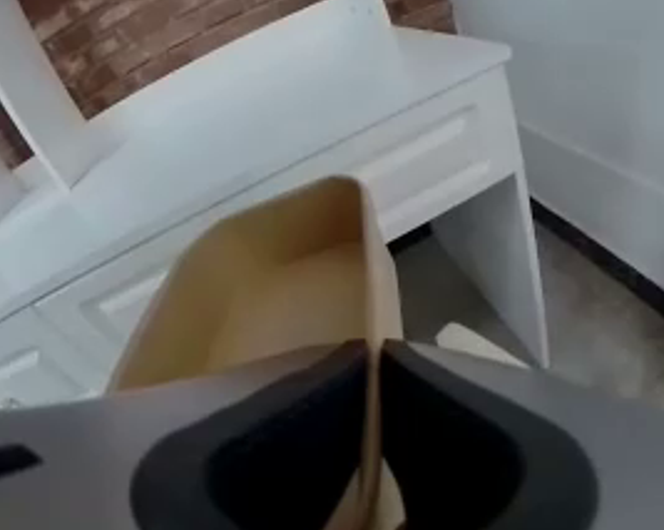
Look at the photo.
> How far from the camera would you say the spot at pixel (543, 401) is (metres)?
0.075 metres.
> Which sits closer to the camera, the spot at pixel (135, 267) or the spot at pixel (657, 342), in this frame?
The spot at pixel (135, 267).
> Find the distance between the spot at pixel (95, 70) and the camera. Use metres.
0.808 metres.
